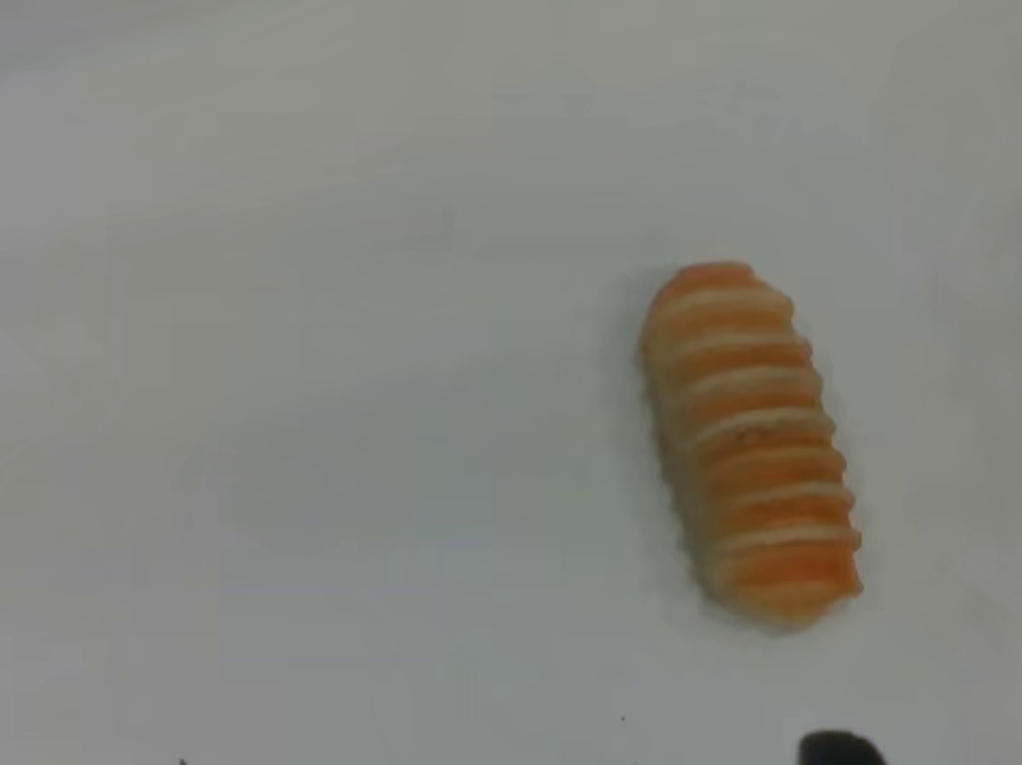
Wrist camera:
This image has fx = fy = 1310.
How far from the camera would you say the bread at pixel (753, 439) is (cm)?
~47.0 centimetres
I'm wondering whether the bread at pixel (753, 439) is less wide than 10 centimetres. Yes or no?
Yes
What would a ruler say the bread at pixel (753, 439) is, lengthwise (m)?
~0.148 metres
